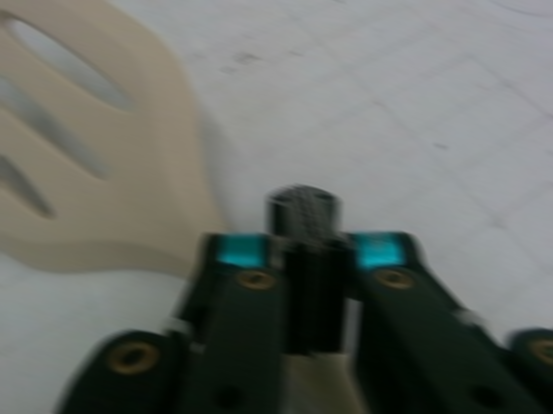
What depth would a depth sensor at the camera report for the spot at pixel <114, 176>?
4.1 in
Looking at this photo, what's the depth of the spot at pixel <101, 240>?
4.2 in
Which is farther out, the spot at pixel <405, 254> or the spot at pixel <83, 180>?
The spot at pixel <83, 180>
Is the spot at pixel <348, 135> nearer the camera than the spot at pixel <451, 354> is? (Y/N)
N
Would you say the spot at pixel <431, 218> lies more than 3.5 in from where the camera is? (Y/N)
Y
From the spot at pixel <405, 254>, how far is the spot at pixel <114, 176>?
3.1 in
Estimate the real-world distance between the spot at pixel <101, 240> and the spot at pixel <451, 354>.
3.7 in
